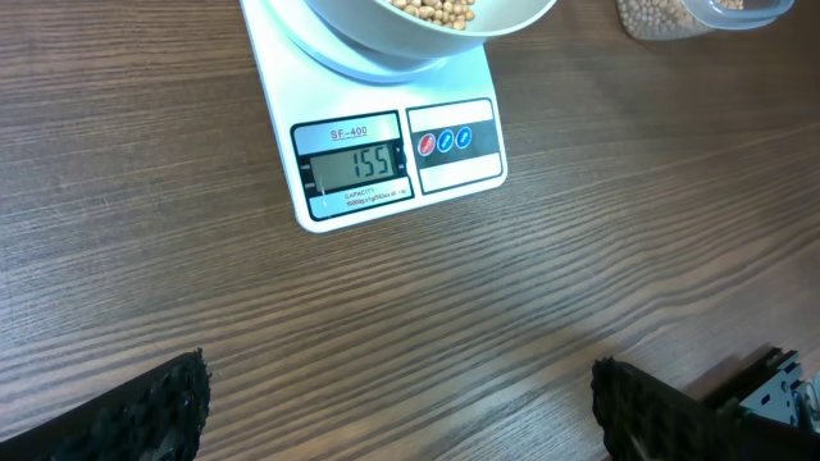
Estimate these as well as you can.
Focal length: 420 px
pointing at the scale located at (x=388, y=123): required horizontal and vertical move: 0.5 in to the left; 0.8 in up.
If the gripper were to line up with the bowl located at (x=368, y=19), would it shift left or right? Left.
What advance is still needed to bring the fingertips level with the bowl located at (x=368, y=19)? 5.4 in.
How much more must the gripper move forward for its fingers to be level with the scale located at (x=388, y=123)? 7.3 in.
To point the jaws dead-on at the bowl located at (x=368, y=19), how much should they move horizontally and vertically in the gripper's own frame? 0.7 in to the left; 3.0 in up.
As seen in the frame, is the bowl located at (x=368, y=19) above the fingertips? Yes.
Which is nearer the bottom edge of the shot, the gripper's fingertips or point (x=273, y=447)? Point (x=273, y=447).
